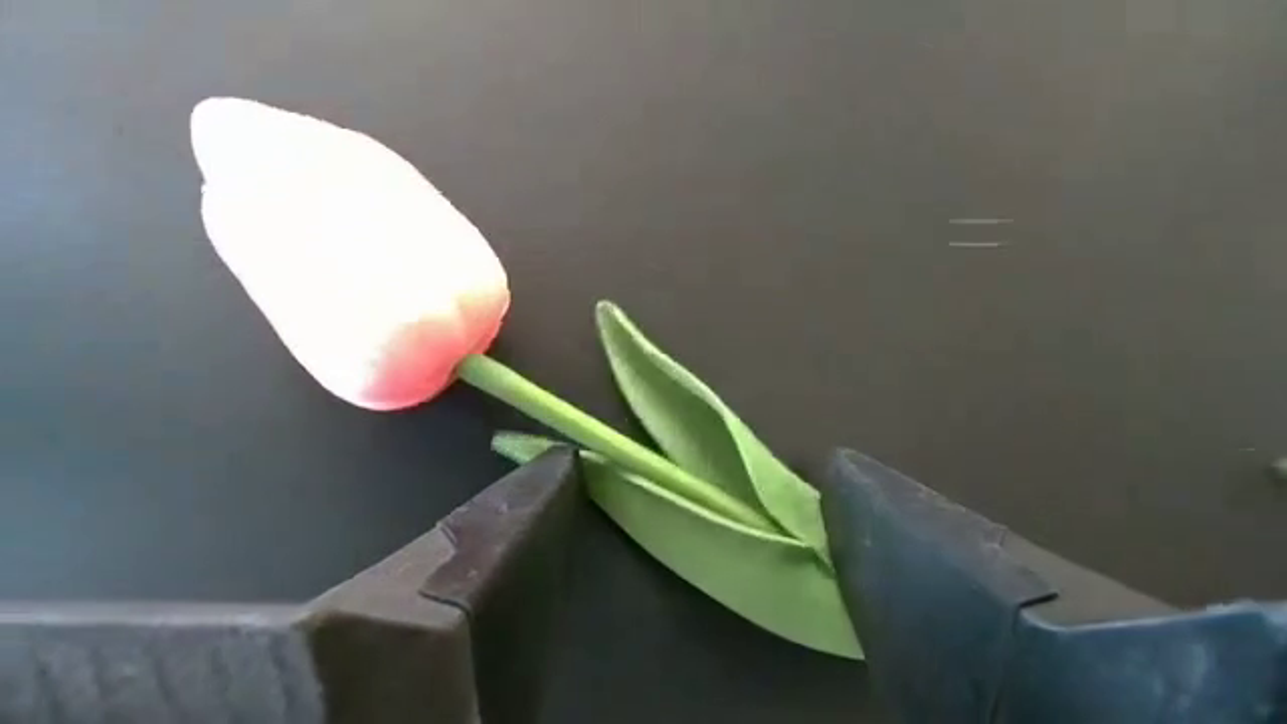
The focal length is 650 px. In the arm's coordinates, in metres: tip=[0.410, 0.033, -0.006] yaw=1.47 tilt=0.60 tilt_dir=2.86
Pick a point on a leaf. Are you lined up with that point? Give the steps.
Leaf: at (704, 453)
Where the gripper would land if lowered vertically: (708, 482)
Offset right in the picture: about -0.001 m
Offset up in the picture: about 0.004 m
Picture right, in the arm's axes = (cos(yaw), sin(yaw)) = (cos(1.47), sin(1.47)) = (0.101, 0.995)
Picture up, in the arm's axes = (-sin(yaw), cos(yaw)) = (-0.995, 0.101)
Move = offset right * picture right + offset up * picture up = -0.001 * (0.101, 0.995) + 0.004 * (-0.995, 0.101) = (-0.004, -0.001) m
New position = tip + move = (0.410, 0.033) + (-0.004, -0.001) = (0.406, 0.032) m
Length of the move = sqrt((-0.004)^2 + (-0.001)^2) = 0.004 m
Lined up (within 0.02 m)? 0.004 < 0.02, so yes
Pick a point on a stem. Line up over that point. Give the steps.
Stem: at (626, 455)
Where the gripper would land if lowered vertically: (708, 482)
Offset right in the picture: about -0.014 m
Offset up in the picture: about 0.004 m
Picture right, in the arm's axes = (cos(yaw), sin(yaw)) = (cos(1.47), sin(1.47)) = (0.101, 0.995)
Picture up, in the arm's axes = (-sin(yaw), cos(yaw)) = (-0.995, 0.101)
Move = offset right * picture right + offset up * picture up = -0.014 * (0.101, 0.995) + 0.004 * (-0.995, 0.101) = (-0.005, -0.014) m
New position = tip + move = (0.410, 0.033) + (-0.005, -0.014) = (0.405, 0.019) m
Length of the move = sqrt((-0.005)^2 + (-0.014)^2) = 0.015 m
Lined up before the move (within 0.02 m)? 0.015 < 0.02, so yes
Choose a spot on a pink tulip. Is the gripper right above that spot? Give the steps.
Pink tulip: at (352, 250)
Where the gripper would land if lowered vertically: (708, 482)
Offset right in the picture: about -0.051 m
Offset up in the picture: about 0.028 m
Picture right, in the arm's axes = (cos(yaw), sin(yaw)) = (cos(1.47), sin(1.47)) = (0.101, 0.995)
Picture up, in the arm's axes = (-sin(yaw), cos(yaw)) = (-0.995, 0.101)
Move = offset right * picture right + offset up * picture up = -0.051 * (0.101, 0.995) + 0.028 * (-0.995, 0.101) = (-0.033, -0.048) m
New position = tip + move = (0.410, 0.033) + (-0.033, -0.048) = (0.377, -0.015) m
Length of the move = sqrt((-0.033)^2 + (-0.048)^2) = 0.058 m
Lined up (within 0.02 m)? 0.058 >= 0.02, so no
